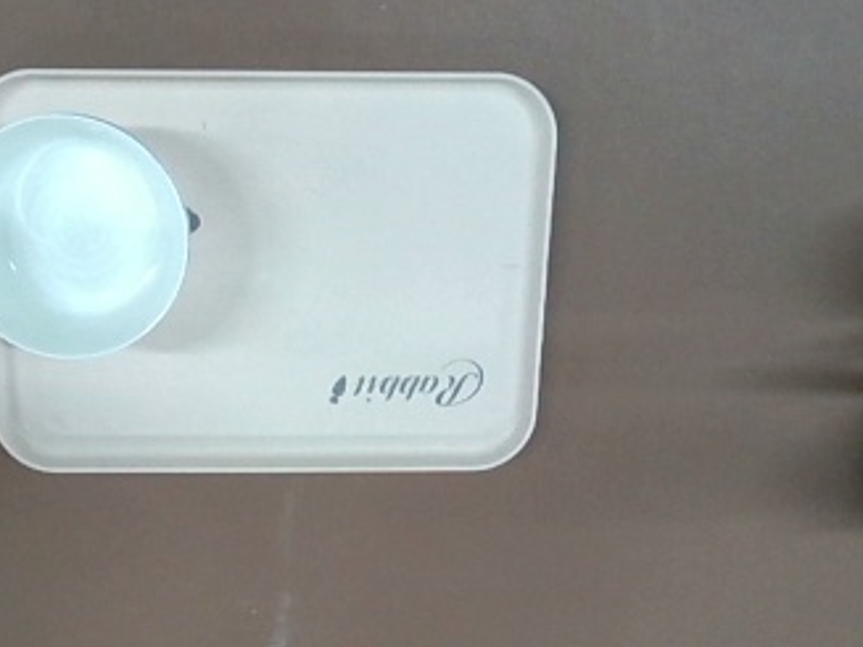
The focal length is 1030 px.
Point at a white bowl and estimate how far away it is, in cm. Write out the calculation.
Location: (62, 209)
Edges: (65, 114), (65, 357)
Apparent span = 357 − 114 = 243 px
Real span ≈ 12.2 cm
Depth = focal length × real span ÷ apparent span = 1030 × 12.2 ÷ 243 = 51.7 cm
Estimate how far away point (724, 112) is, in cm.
54.5
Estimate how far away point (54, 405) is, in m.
0.579
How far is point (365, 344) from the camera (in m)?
0.574
